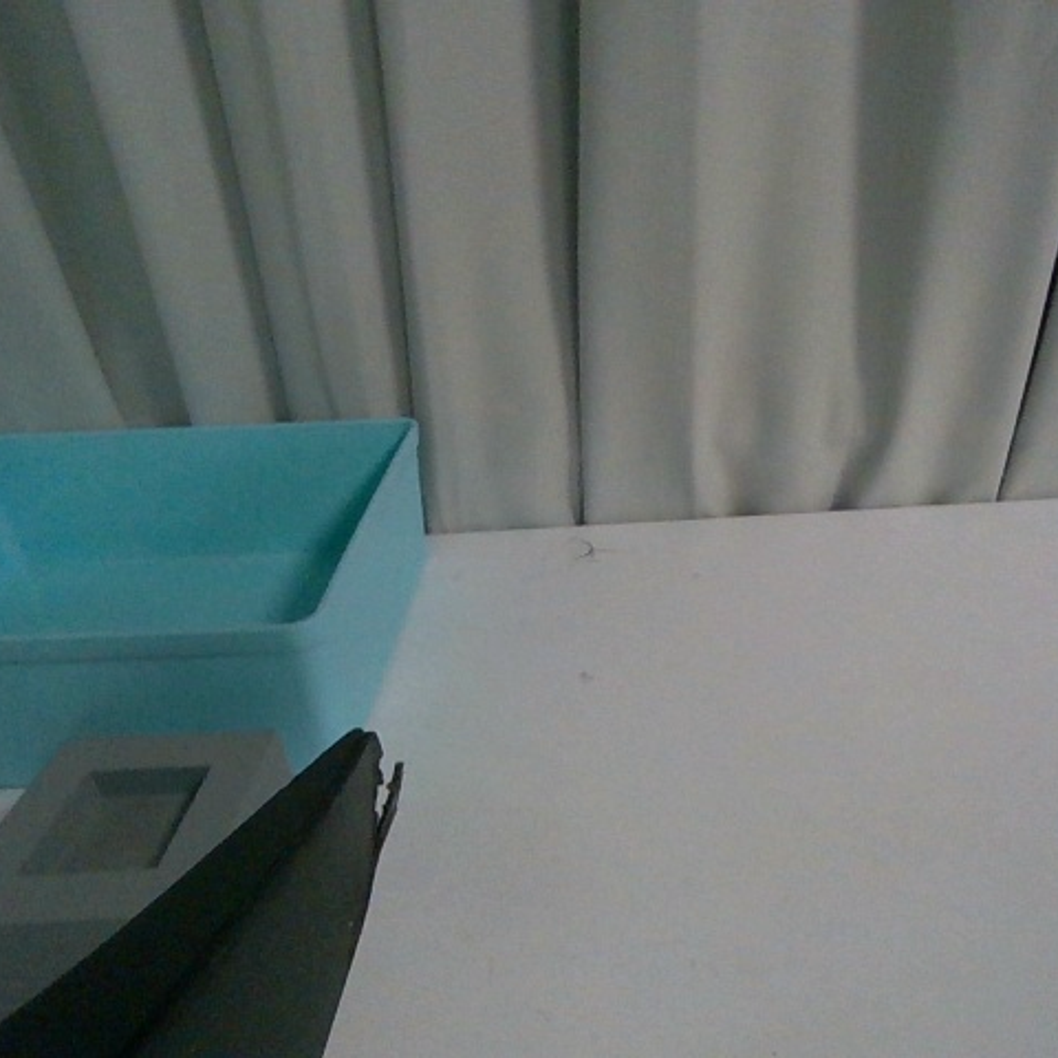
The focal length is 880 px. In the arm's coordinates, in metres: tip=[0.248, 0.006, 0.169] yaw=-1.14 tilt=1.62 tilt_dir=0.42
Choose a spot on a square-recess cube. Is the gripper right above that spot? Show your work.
Square-recess cube: pixel (111, 856)
Where the gripper would land: below the picture
Gap right in the picture ≈ -0.214 m
Gap up in the picture ≈ 0.162 m
Picture right, in the arm's axes = (cos(yaw), sin(yaw)) = (cos(-1.14), sin(-1.14)) = (0.418, -0.909)
Picture up, in the arm's axes = (-sin(yaw), cos(yaw)) = (0.909, 0.418)
Move = gap right · picture right + gap up · picture up = -0.214 · (0.418, -0.909) + 0.162 · (0.909, 0.418) = (0.058, 0.262) m
New position = tip + move = (0.248, 0.006) + (0.058, 0.262) = (0.306, 0.268) m
Distance to move = √(0.058² + 0.262²) = 0.268 m
Lined up (within 0.02 m)? 0.268 ≥ 0.02, so no
